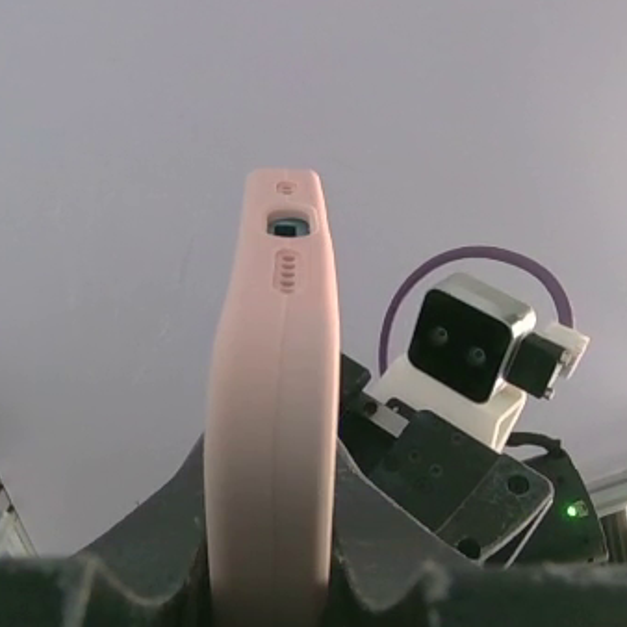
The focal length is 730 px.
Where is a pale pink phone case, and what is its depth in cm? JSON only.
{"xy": [275, 362], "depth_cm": 7.6}
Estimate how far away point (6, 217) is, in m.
0.73
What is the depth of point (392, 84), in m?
0.72
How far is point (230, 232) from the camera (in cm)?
75.6
